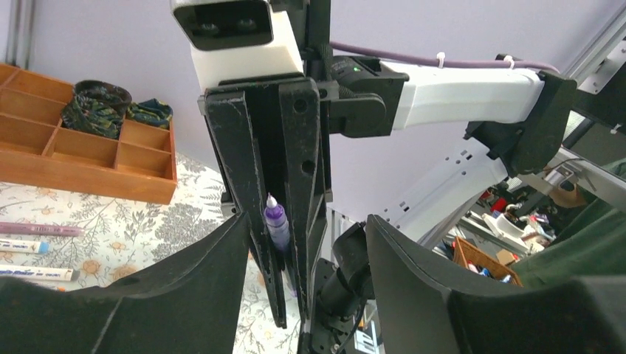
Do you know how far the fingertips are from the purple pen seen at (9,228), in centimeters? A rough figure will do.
Close to 41 centimeters.
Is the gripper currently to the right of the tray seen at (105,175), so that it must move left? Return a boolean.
true
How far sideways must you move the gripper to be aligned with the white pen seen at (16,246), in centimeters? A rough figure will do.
33 centimeters to the left, roughly.
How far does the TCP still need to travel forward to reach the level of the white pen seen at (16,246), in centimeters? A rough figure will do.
The white pen seen at (16,246) is 9 centimeters ahead.
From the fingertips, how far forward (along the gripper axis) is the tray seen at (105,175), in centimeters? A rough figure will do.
I'd say 22 centimeters.
